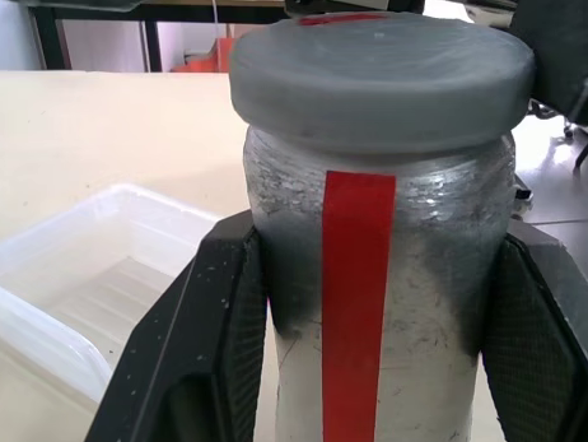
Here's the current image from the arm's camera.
How far back from the lens is the jar at column 374, row 306?
A. 0.075 metres
B. 0.043 metres
=> A. 0.075 metres
Depth of the surface at column 437, row 190 from the viewer?
A. 0.032 metres
B. 0.142 metres
C. 0.067 metres
D. 0.298 metres
=> C. 0.067 metres
Tell me if the surface at column 363, row 73 is nearer to the camera than 0.03 metres.
A. Yes
B. No
=> B. No
Is the surface at column 127, row 222 more remote from the camera than the surface at column 451, row 271?
A. Yes
B. No
=> A. Yes
Depth of the surface at column 323, row 97 from the viewer?
A. 0.031 metres
B. 0.063 metres
=> B. 0.063 metres
What's the camera depth reading for the surface at column 401, row 322?
A. 0.108 metres
B. 0.076 metres
=> B. 0.076 metres
Does the surface at column 508, row 168 fall at a range of less than 0.03 metres from the camera?
A. Yes
B. No
=> B. No
